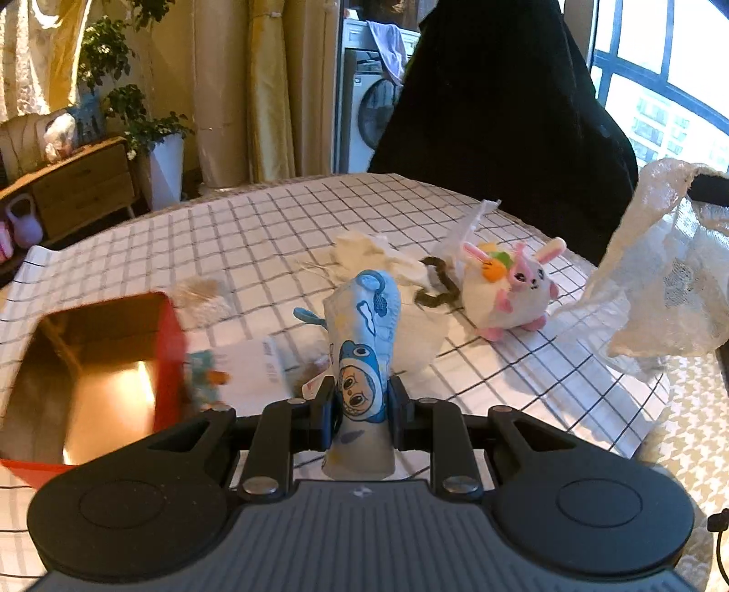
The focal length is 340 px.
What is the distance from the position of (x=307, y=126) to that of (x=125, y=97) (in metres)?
0.969

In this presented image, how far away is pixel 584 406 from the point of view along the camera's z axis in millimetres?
288

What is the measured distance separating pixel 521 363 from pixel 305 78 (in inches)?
62.01

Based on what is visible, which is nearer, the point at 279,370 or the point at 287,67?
the point at 279,370

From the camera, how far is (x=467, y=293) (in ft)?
1.145

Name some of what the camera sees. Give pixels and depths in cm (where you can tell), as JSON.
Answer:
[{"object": "checked tablecloth", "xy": [273, 237], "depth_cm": 48.6}, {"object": "blue cartoon-print sock", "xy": [364, 345], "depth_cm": 12.8}, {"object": "black coat", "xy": [501, 114], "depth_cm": 65.2}, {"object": "dark braided ring", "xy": [438, 285]}, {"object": "open red box", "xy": [91, 377], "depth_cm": 27.9}, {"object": "white lace cloth", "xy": [665, 282]}]

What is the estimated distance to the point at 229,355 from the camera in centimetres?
29.2

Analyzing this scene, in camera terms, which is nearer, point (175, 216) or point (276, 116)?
point (175, 216)

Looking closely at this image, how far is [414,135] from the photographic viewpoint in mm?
780

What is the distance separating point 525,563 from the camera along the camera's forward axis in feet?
0.126

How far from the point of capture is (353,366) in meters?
0.125

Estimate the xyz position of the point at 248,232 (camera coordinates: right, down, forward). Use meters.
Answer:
(-0.175, -0.111, 0.496)

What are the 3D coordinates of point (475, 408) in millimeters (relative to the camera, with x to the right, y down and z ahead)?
(102, 94, 289)

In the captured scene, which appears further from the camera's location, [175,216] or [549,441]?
[175,216]

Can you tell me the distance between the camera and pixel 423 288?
1.294 feet

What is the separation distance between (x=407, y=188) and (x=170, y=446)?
2.169 ft

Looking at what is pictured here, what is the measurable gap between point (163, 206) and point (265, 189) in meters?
1.282

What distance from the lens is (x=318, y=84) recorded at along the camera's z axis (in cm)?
137.7
